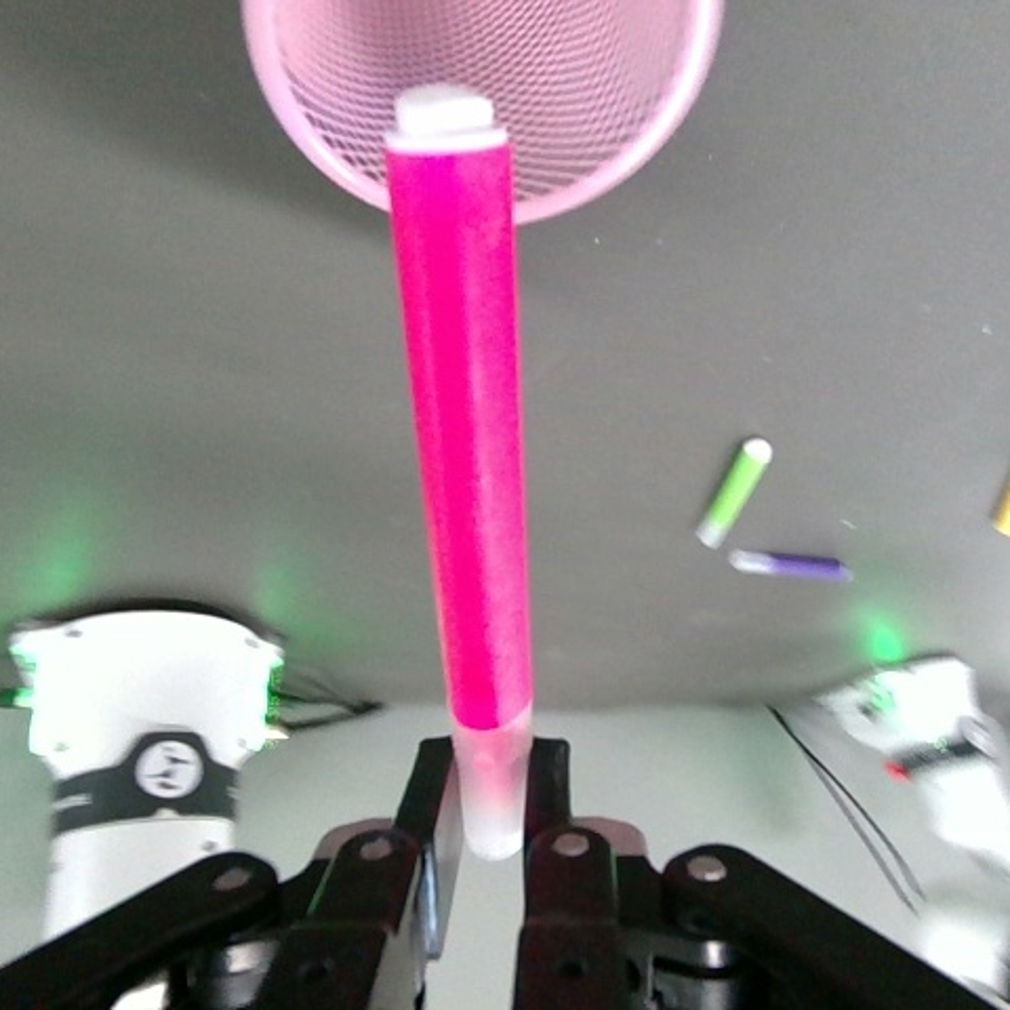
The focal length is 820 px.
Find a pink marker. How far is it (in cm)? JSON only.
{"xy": [449, 158], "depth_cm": 8.8}
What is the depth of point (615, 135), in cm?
19.1
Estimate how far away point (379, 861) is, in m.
0.116
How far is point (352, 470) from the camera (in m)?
0.472
